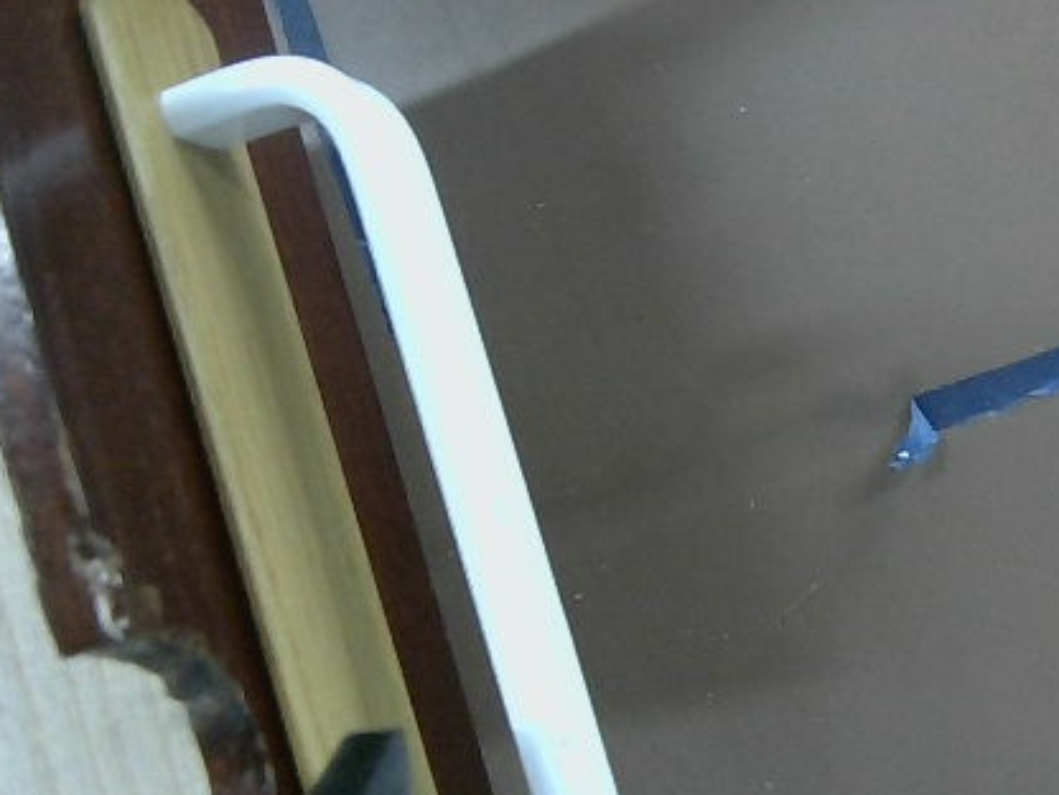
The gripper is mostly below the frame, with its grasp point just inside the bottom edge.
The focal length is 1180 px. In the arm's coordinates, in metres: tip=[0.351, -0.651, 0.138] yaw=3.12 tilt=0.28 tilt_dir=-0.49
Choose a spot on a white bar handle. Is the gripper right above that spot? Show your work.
White bar handle: at (235, 105)
Spot straight below the gripper: (861, 576)
Error right in the image ≈ -0.068 m
Error up in the image ≈ 0.090 m
Image right, in the arm's axes = (cos(yaw), sin(yaw)) = (cos(3.12), sin(3.12)) = (-1.000, 0.022)
Image up, in the arm's axes = (-sin(yaw), cos(yaw)) = (-0.022, -1.000)
Move = error right * image right + error up * image up = -0.068 * (-1.000, 0.022) + 0.090 * (-0.022, -1.000) = (0.066, -0.091) m
Target = tip + move = (0.351, -0.651) + (0.066, -0.091) = (0.417, -0.742) m
Length of the move = sqrt(0.066^2 + (-0.091)^2) = 0.112 m
Lined up (within 0.02 m)? 0.112 >= 0.02, so no
